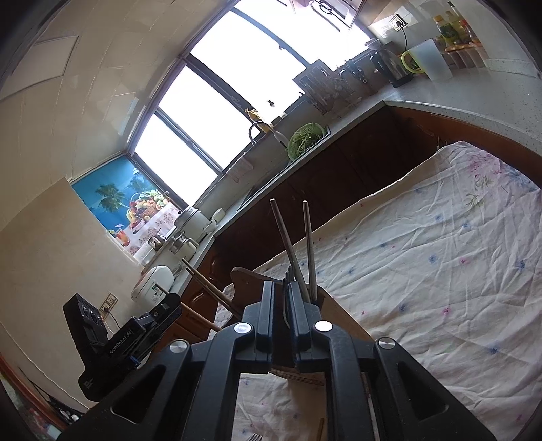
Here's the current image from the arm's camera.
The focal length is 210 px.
**Any idea how far the spot at <297, 164> is from the holder at <250, 281>, in millimetres? No need to be exact.**
approx. 1006 mm

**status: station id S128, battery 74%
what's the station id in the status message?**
S128

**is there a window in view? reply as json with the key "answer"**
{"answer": "yes"}

**Looking at this photo, what's the depth of the holder at <250, 281>, in millimetres? No need to be exact.**
approx. 195 mm

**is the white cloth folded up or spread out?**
it's spread out flat, with some creases in it.

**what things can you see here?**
there's a dark brown container with long sticks, a white patterned cloth, a kitchen counter with a sink tap, windows, a colorful picture on the wall and a black gripper.

**How far is the spot at <261, 412> from where the picture was taken, in millimetres? No need to be exact.**
approx. 235 mm

